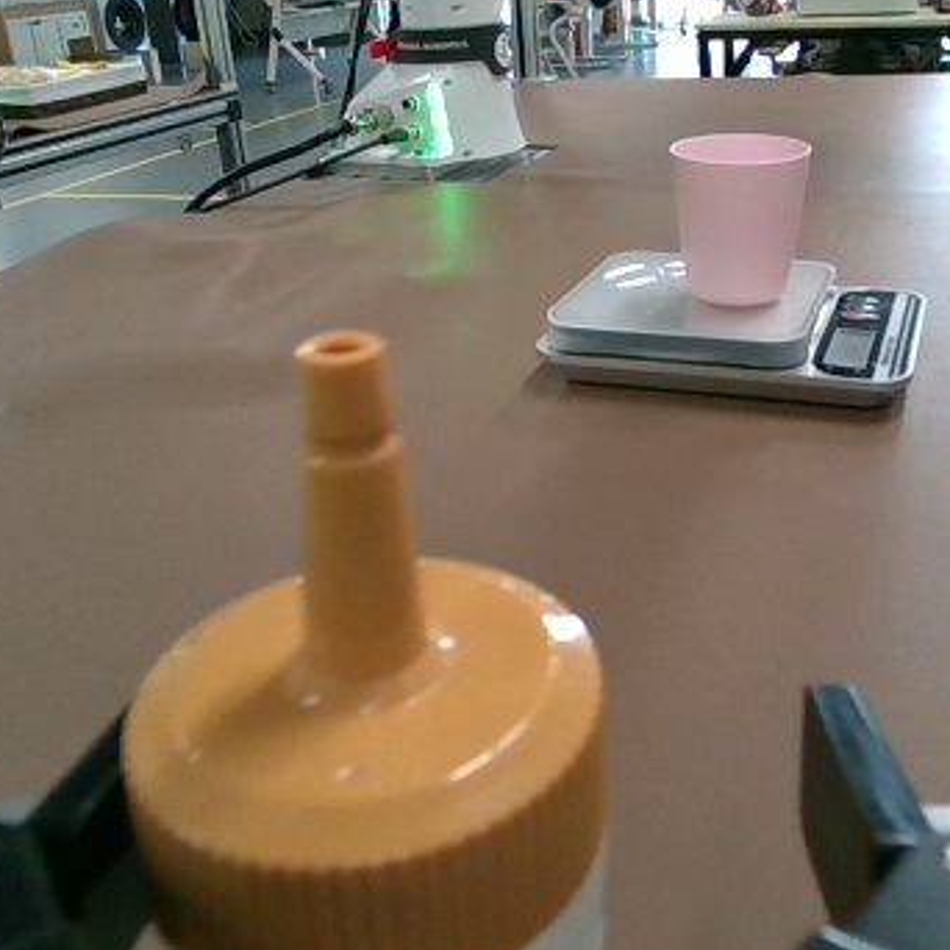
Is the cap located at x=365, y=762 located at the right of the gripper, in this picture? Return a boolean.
false

